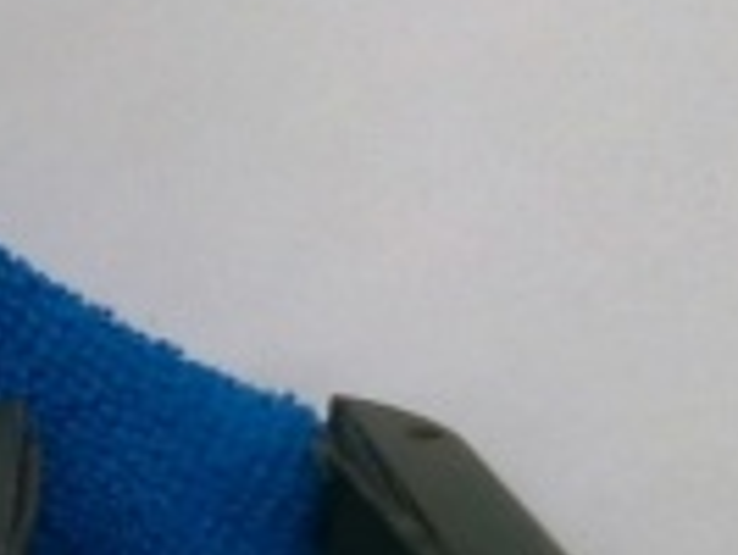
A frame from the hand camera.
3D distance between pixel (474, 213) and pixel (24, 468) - 7.1 cm
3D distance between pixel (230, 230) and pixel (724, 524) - 5.8 cm
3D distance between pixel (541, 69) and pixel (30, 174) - 6.1 cm
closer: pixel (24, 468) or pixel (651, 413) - pixel (24, 468)
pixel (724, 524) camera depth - 12.8 cm
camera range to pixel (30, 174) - 13.5 cm
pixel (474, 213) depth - 14.2 cm
